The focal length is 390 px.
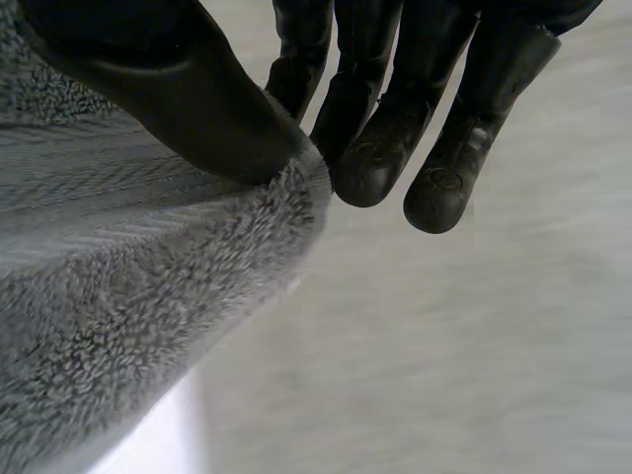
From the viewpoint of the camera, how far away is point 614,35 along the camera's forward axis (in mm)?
498

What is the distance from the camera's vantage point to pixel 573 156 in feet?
1.637

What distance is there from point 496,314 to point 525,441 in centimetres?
16.2

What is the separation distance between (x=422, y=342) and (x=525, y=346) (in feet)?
0.424

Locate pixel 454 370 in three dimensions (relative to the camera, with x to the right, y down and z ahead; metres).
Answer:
(0.187, 0.181, 0.510)

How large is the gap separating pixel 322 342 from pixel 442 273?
0.191 m

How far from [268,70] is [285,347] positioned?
41.5 centimetres

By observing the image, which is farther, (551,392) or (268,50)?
(268,50)

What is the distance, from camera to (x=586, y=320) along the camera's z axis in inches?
19.07

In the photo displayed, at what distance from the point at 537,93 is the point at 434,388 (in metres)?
0.415

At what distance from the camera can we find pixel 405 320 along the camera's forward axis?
20.77 inches

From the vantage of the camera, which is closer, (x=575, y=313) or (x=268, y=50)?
(x=575, y=313)

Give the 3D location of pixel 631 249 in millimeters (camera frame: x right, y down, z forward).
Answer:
(397, 19, 480)

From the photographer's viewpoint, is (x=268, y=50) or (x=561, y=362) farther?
(x=268, y=50)

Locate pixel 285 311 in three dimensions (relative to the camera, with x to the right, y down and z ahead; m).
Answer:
(-0.038, 0.112, 0.563)

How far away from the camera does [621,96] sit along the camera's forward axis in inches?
19.37

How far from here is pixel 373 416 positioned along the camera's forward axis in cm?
52.8

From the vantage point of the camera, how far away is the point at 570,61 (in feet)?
1.662

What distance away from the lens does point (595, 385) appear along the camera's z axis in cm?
47.8

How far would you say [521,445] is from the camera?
489 millimetres

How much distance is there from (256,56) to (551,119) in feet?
1.411
